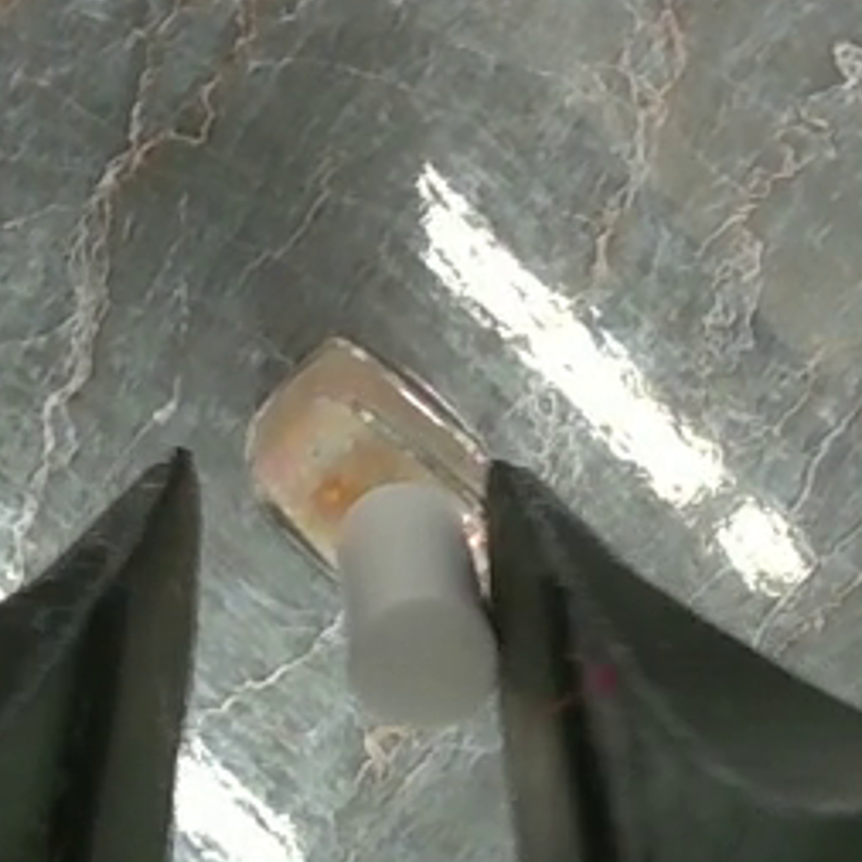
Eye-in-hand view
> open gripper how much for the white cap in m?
0.014 m
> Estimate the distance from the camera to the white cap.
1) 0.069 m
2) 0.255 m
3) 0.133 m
3)
